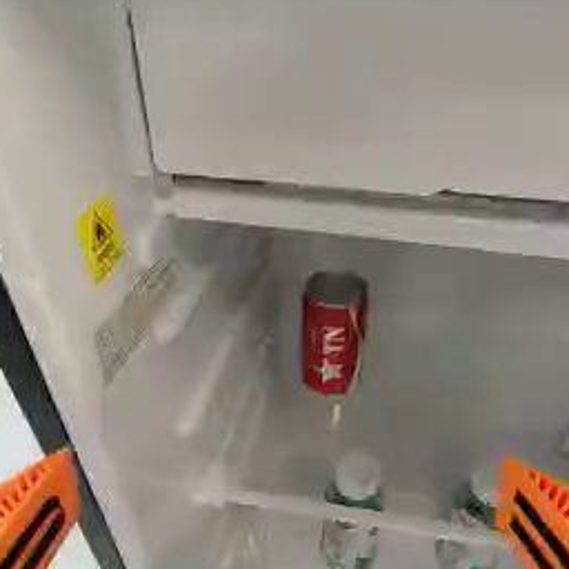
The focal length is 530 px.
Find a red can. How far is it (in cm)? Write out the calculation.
Pixel: (334, 294)
Edges: (331, 394), (336, 272)
Size in the image = sqrt((336 - 331)^2 + (394 - 272)^2) = 122 px
Actual size ≈ 11.1 cm
Depth = focal length * actual size / size in the image = 530 * 11.1 / 122 = 48.2 cm
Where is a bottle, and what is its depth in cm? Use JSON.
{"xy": [463, 561], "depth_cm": 50.8}
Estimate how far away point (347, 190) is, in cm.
24.2
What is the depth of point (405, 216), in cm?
24.0
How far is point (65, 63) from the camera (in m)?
0.185
